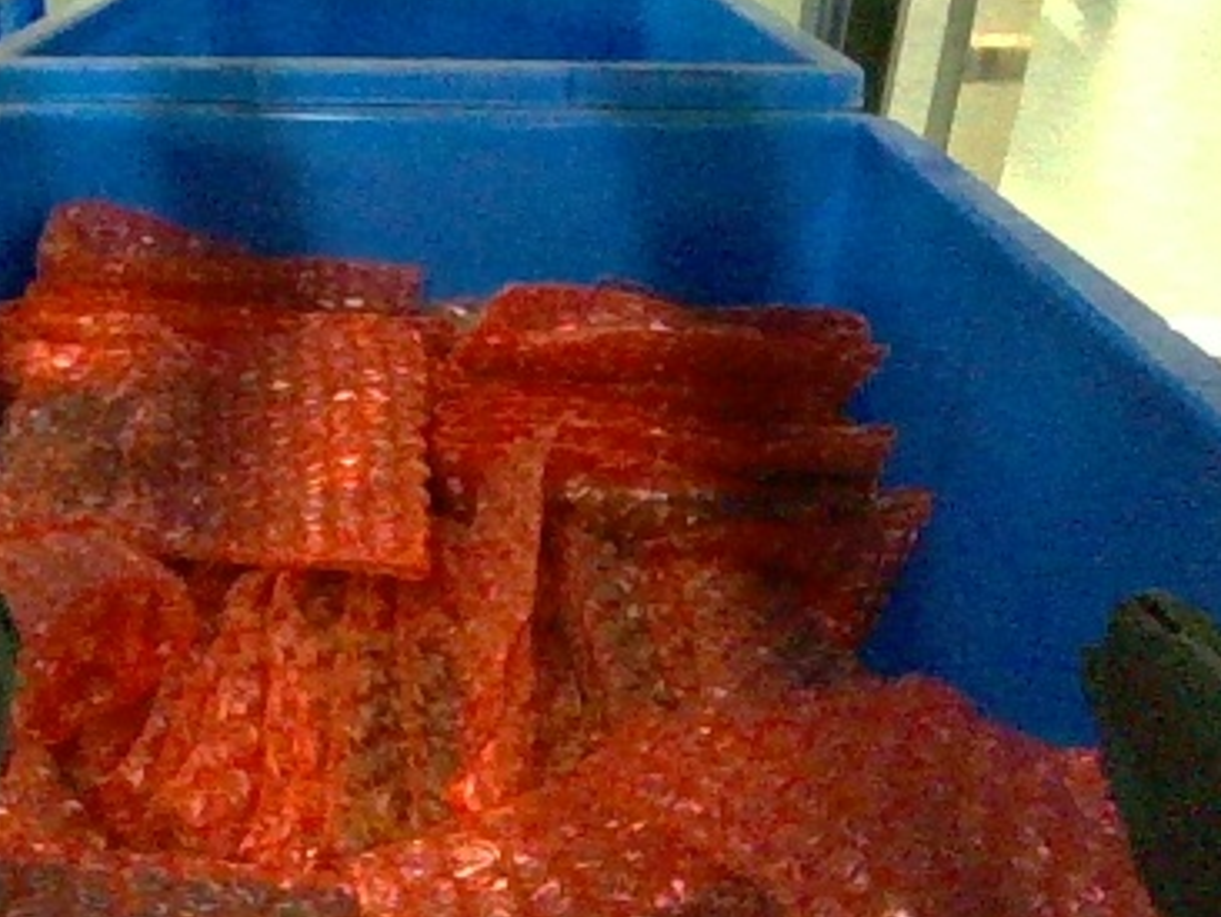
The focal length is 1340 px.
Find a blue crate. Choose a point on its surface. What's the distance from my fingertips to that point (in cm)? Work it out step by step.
Where the fingertips would meet: pixel (542, 637), depth ≈ 10.1 cm
Blue crate: pixel (218, 28), depth ≈ 91.0 cm
Ahead = object depth - fingertip depth = 91.0 - 10.1 = 80.9 cm
Right of the fingertips ≈ -14.9 cm
Down from the fingertips ≈ -23.3 cm
Total distance = sqrt(ahead^2 + right^2 + down^2) = sqrt(80.9^2 + (-14.9)^2 + (-23.3)^2) = 85.5 cm
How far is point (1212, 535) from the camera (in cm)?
26.6
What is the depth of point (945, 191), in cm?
42.7
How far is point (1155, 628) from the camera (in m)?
0.095
